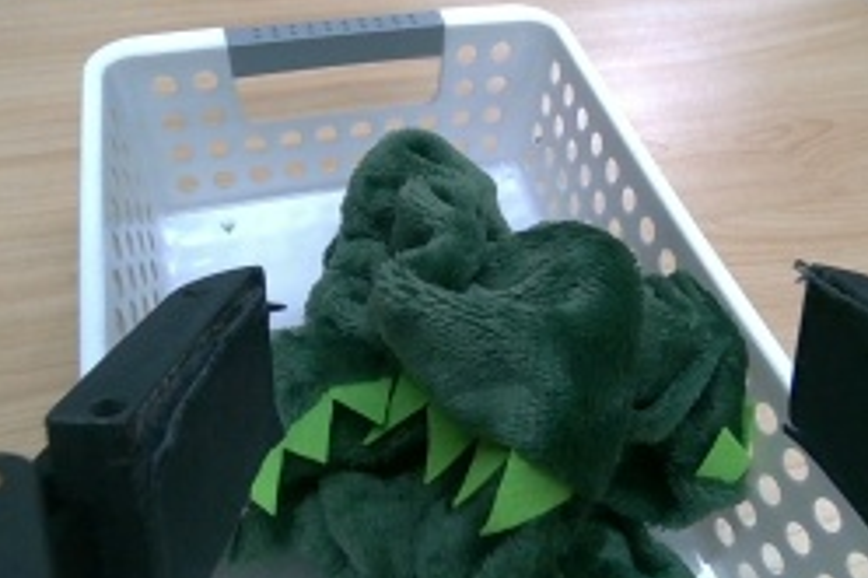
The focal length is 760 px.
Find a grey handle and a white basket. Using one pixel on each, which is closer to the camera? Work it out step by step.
Grey handle: at (327, 43), depth ≈ 27.3 cm
White basket: at (215, 187), depth ≈ 30.1 cm
Depths: 27.3 < 30.1
Answer: grey handle
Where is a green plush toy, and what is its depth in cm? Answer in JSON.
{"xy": [509, 376], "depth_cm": 14.8}
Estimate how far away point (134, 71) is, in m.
0.256
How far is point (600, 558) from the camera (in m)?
0.204
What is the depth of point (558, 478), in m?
0.145
